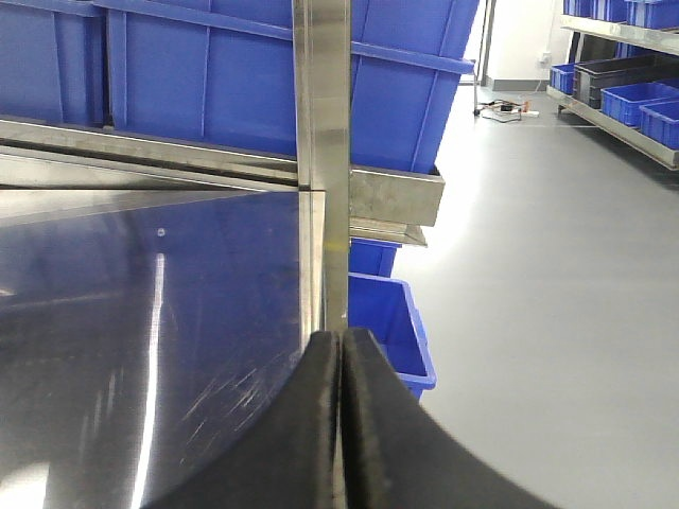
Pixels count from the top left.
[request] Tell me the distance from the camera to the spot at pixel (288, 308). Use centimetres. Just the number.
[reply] 40.9
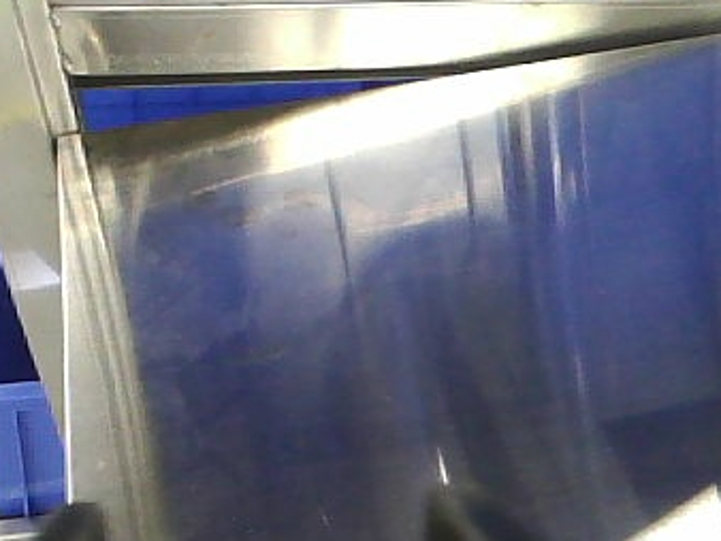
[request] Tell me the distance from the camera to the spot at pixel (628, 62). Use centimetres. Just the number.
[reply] 60.9
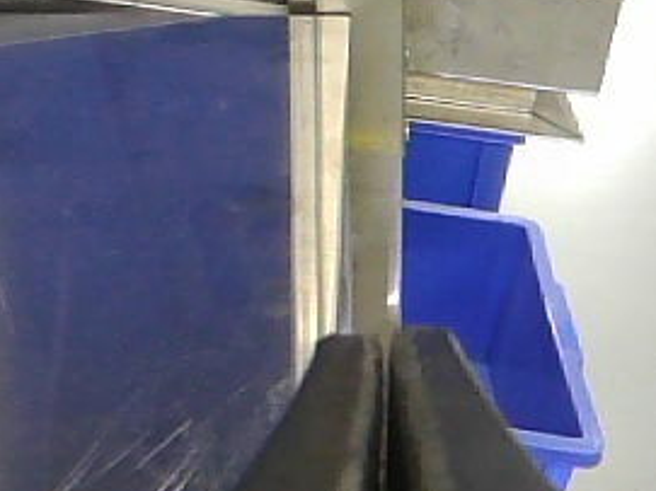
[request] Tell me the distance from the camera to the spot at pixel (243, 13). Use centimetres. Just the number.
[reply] 67.3
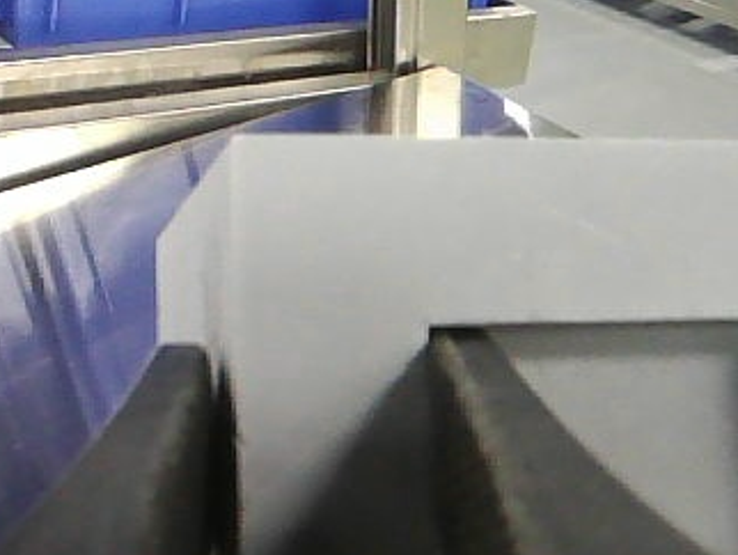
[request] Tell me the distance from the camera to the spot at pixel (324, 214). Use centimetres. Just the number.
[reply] 11.6
